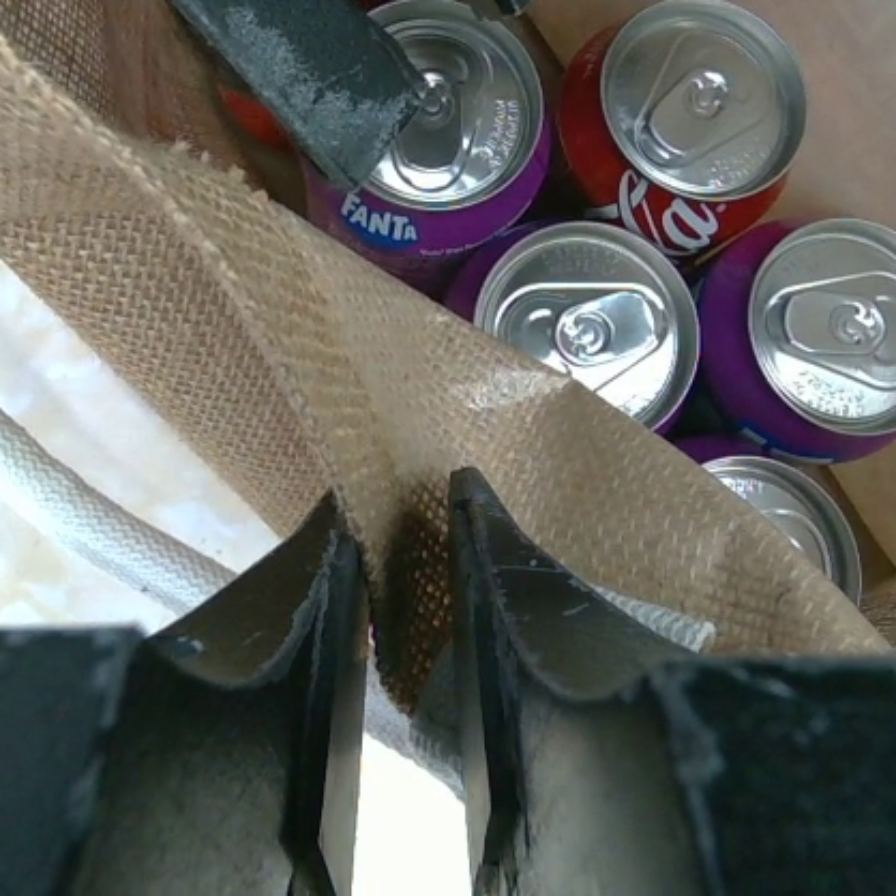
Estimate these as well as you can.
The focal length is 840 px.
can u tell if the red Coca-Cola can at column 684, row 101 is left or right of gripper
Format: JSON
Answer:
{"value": "right"}
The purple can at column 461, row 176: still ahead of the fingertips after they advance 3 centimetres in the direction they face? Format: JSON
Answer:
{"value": true}
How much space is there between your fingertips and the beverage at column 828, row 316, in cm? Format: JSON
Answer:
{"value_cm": 11.9}
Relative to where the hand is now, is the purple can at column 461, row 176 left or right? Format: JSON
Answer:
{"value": "right"}
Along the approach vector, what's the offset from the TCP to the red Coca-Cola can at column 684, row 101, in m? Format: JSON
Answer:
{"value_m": 0.103}
